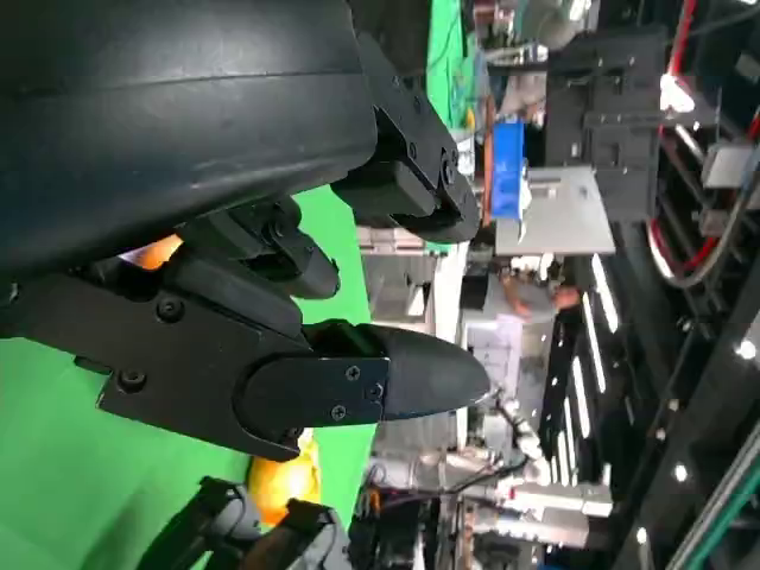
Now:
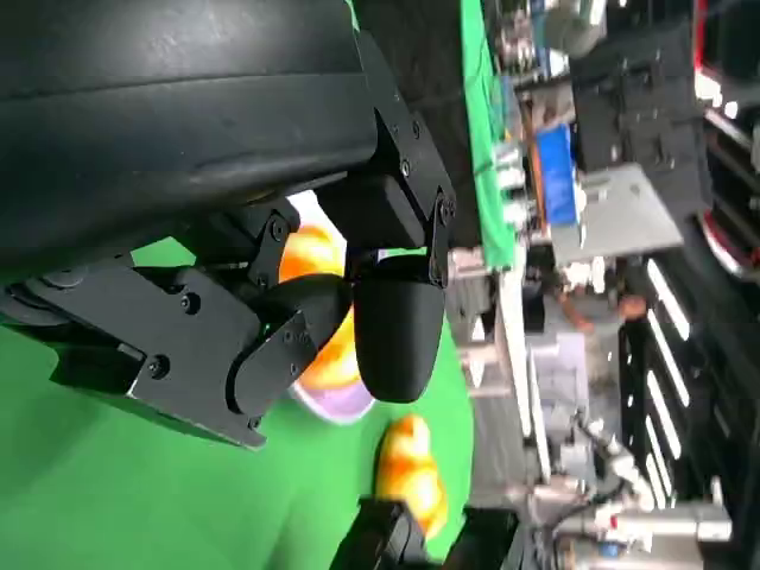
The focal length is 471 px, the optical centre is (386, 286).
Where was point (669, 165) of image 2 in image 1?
[622, 171]
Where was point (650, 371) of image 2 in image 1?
[576, 356]
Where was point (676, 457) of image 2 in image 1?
[584, 437]
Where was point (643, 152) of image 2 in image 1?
[601, 153]
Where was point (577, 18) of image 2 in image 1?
[558, 10]
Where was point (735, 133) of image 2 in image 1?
[693, 145]
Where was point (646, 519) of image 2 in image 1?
[540, 493]
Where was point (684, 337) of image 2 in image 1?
[612, 330]
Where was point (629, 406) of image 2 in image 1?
[553, 385]
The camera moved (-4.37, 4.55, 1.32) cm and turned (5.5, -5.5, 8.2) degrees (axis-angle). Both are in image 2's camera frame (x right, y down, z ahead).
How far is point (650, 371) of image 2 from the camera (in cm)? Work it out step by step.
Match in image 1: (576, 356)
Lens distortion: small
With the camera's turn undone = (576, 356) rotated by (-5.5, 5.5, -8.2) degrees = (647, 374)
Parallax in x = 647 - 650 = -3 px, too small to triangulate
Depth by eye ≈ 531.1 cm
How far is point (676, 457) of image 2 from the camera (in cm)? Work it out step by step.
Match in image 1: (584, 437)
Lens distortion: small
With the camera's turn undone = (584, 437) rotated by (-5.5, 5.5, -8.2) degrees = (673, 461)
Parallax in y = 461 - 457 = 4 px, too small to triangulate
Depth by eye ≈ 509.5 cm
